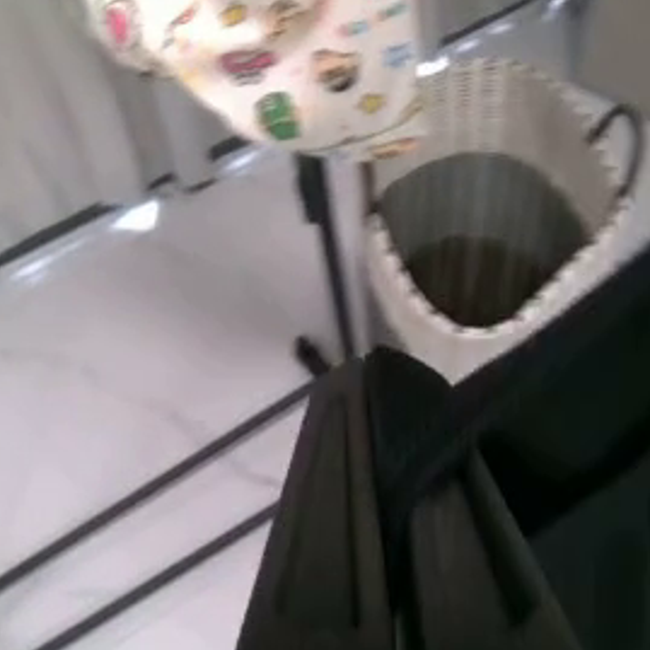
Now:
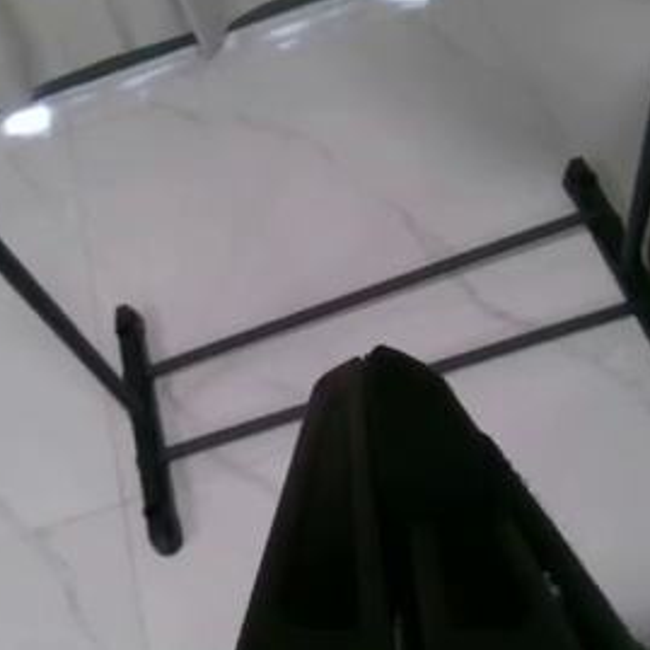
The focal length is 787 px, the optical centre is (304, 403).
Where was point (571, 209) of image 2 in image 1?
[306, 377]
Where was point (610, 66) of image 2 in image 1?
[311, 254]
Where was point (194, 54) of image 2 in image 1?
out of view
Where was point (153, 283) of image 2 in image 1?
out of view
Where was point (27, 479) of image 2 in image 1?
out of view
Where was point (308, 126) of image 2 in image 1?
[67, 349]
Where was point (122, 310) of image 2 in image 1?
out of view
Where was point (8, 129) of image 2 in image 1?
out of view
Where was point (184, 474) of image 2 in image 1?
out of view
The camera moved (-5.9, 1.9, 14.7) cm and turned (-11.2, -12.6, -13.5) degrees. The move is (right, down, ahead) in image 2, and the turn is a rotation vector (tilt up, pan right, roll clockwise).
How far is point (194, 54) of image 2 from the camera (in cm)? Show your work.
Match in image 1: out of view, so can't triangulate
Estimated depth ≈ 150.3 cm
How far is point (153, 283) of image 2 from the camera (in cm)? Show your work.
Match in image 1: out of view, so can't triangulate
Estimated depth ≈ 126.1 cm
